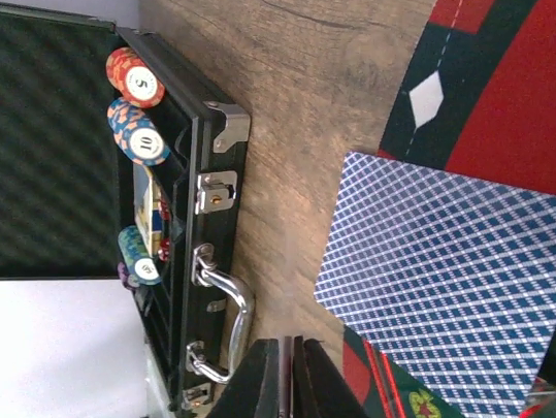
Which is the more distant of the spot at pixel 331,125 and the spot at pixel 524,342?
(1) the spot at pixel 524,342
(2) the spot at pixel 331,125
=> 2
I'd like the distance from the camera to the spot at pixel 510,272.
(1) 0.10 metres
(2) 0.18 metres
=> 1
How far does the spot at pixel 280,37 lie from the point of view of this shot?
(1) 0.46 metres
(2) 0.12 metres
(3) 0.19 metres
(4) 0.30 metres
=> 3
